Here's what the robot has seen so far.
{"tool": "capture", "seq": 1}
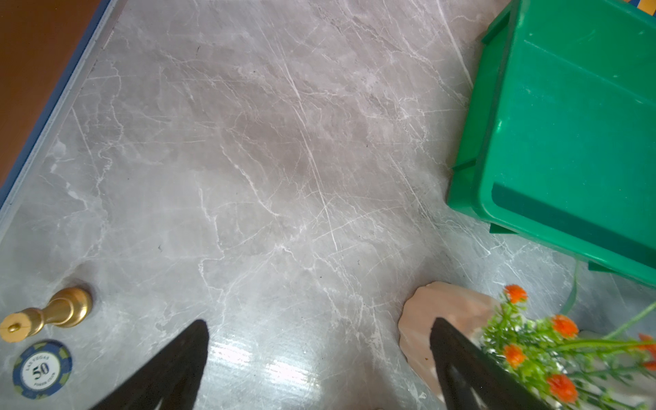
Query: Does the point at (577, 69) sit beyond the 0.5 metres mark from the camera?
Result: Nope.
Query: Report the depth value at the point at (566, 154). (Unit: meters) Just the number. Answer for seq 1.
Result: 0.272
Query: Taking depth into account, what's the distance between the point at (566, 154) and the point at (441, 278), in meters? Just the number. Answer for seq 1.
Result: 0.210
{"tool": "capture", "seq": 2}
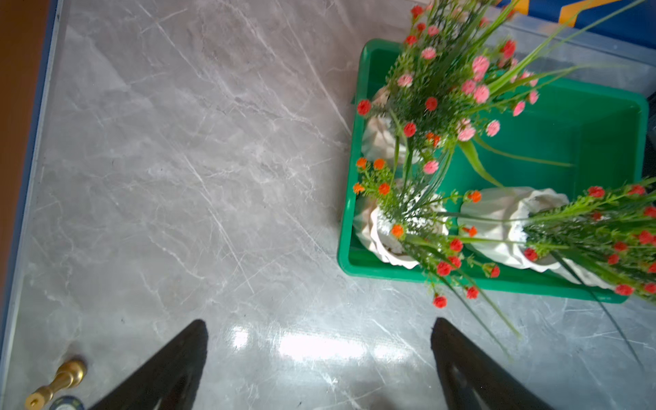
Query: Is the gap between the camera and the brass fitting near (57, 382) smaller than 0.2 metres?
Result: Nope.
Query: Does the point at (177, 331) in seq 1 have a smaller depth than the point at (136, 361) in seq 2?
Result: Yep.
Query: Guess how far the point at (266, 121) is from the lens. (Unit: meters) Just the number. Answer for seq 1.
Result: 0.230
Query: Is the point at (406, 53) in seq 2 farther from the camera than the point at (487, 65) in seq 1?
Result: Nope.
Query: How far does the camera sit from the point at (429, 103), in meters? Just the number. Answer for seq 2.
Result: 0.182
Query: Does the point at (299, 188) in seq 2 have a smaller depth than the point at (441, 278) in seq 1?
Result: Nope.
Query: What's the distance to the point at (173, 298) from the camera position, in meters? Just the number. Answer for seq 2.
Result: 0.291
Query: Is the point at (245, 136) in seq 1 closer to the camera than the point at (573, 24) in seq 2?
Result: Yep.
